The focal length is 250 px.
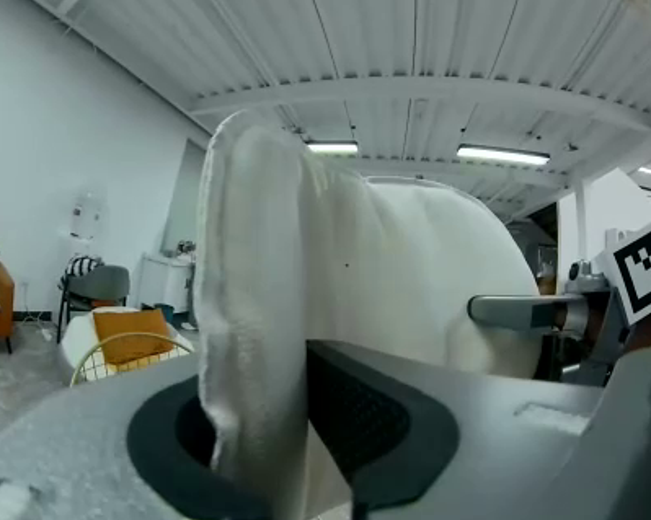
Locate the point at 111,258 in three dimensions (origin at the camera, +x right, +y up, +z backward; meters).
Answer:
(-2.221, -0.054, -2.018)

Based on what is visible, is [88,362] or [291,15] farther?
[291,15]

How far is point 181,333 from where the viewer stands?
96.09 inches

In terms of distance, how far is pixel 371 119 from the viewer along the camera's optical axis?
272.5 cm

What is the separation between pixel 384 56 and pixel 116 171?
9.367 ft

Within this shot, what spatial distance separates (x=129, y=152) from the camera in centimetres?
195.8

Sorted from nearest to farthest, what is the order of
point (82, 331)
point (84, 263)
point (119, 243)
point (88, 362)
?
point (88, 362) → point (82, 331) → point (84, 263) → point (119, 243)

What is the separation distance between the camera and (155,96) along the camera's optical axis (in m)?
2.059

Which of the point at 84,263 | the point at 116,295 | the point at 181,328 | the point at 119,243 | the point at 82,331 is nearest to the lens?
the point at 82,331

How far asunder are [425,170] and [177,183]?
3.651m

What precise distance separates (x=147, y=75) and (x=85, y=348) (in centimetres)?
267.2

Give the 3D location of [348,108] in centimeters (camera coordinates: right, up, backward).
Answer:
(31.3, 172.8, -253.1)

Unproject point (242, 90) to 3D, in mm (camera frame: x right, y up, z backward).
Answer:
(-904, 1937, -2292)

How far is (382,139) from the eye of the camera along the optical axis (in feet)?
10.296

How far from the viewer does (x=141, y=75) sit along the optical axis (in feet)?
5.468

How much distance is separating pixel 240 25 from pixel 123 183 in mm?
1975

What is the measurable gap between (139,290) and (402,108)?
12.162 feet

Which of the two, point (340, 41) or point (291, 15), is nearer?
point (291, 15)

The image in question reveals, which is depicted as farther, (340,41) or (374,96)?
(374,96)

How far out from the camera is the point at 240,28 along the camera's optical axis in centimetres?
140.4

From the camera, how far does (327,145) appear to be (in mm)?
2943

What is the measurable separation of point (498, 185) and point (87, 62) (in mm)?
5838

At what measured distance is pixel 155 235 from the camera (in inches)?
100.57
